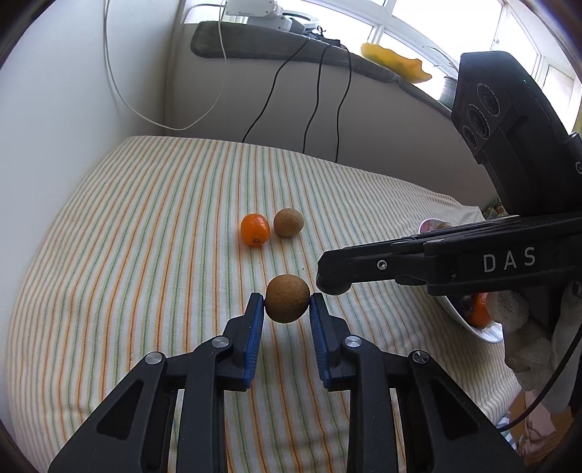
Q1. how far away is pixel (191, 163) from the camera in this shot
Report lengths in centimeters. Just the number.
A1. 23.5

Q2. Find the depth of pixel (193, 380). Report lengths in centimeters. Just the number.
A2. 5.4

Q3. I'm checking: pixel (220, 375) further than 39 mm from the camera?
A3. yep

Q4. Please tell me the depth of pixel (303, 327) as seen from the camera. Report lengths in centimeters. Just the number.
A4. 14.4

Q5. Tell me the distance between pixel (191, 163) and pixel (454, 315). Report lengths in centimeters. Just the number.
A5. 31.3

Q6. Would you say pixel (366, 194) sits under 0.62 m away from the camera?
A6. yep

